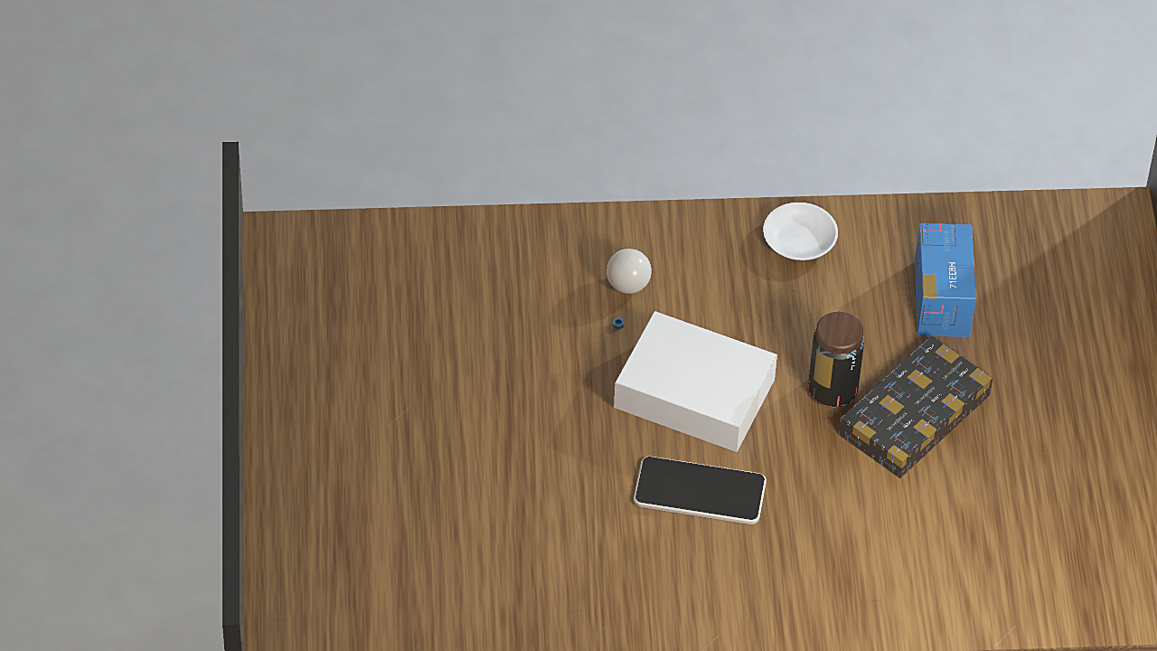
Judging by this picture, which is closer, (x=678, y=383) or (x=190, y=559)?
(x=678, y=383)

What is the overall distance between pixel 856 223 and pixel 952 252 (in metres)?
0.174

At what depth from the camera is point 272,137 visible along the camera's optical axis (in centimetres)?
635.7

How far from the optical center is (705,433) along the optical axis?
4907 mm

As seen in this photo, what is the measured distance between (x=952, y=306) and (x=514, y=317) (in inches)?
21.63

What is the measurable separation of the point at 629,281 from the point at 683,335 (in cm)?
11.7

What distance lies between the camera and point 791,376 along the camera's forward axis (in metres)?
4.985

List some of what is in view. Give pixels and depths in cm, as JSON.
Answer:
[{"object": "jar", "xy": [836, 359], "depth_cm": 487.4}, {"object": "ball", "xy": [628, 270], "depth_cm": 502.0}]

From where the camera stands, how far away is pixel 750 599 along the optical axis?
4774mm

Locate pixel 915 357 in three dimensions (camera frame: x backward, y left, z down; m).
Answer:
(-4.961, -0.418, 0.040)

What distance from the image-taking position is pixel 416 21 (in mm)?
6521

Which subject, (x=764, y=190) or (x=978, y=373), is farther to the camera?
(x=764, y=190)

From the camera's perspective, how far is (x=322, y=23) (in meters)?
6.514

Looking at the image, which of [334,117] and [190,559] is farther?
[334,117]

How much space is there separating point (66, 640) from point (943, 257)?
59.33 inches

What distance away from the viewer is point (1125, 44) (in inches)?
256.84

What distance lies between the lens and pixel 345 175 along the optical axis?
6311 millimetres

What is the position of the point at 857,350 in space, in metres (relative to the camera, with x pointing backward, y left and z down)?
(-4.880, -0.341, 0.030)
